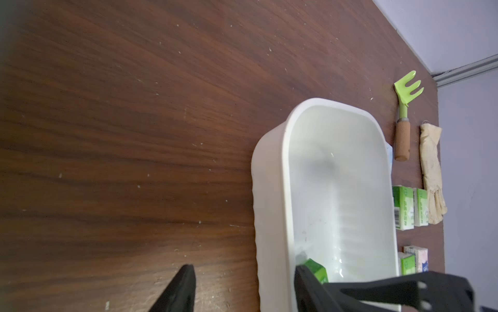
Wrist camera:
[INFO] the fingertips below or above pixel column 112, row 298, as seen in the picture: Above
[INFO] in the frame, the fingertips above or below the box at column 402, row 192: Below
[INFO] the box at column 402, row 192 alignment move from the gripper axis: Right: 28 cm, down: 9 cm
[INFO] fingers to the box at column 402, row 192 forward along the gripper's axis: 20 cm
